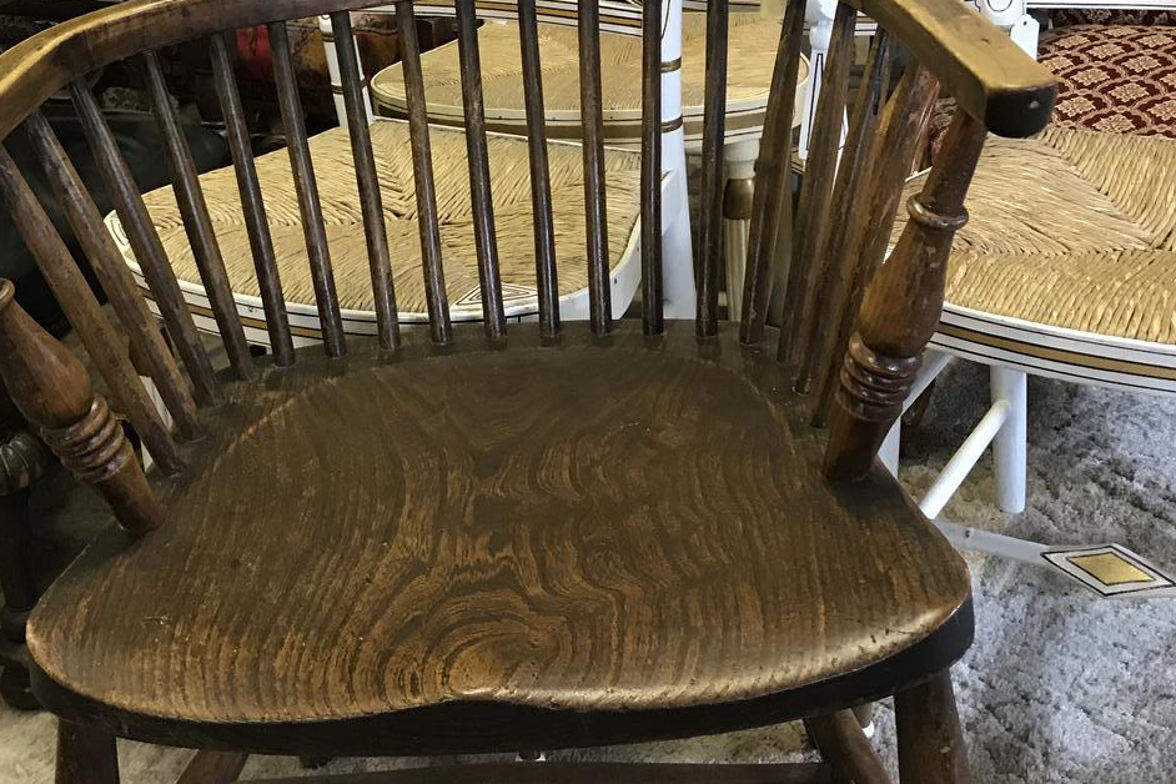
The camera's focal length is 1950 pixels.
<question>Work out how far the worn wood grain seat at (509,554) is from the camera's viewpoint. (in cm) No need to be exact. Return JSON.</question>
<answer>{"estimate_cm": 102}</answer>
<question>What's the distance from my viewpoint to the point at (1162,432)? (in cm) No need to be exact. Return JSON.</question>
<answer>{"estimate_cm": 185}</answer>
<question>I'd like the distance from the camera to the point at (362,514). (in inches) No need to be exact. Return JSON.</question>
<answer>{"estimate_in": 42}</answer>
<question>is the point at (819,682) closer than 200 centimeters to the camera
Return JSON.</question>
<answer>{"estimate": true}</answer>
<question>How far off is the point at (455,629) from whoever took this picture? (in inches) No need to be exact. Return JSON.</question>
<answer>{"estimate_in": 38}</answer>
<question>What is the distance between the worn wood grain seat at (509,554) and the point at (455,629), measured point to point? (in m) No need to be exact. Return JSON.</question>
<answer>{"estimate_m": 0.07}</answer>
